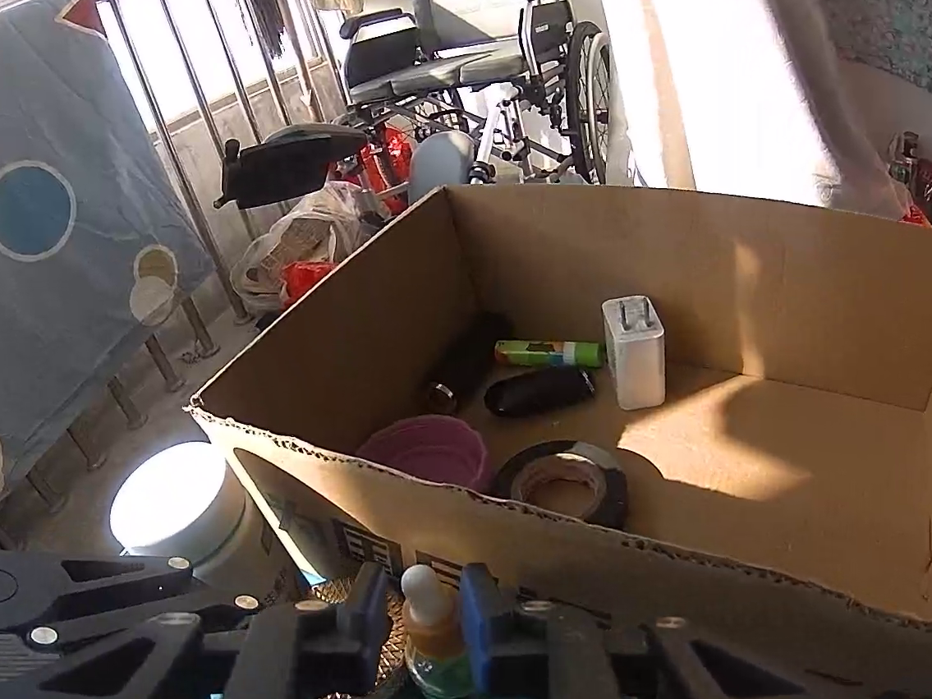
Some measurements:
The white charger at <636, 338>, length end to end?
about 6.4 cm

